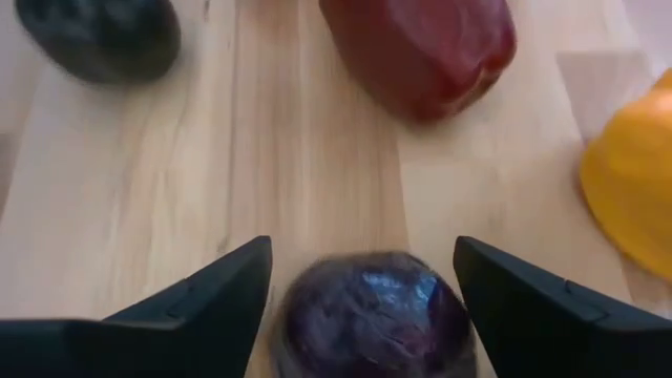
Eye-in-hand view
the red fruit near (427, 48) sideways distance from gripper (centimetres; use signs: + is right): 2.1
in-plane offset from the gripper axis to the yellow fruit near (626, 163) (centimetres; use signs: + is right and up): (8.8, 2.6)
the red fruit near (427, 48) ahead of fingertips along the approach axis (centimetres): 3.3
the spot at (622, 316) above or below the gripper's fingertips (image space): below
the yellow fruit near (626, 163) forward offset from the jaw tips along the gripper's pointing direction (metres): 0.015
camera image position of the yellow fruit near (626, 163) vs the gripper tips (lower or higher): higher
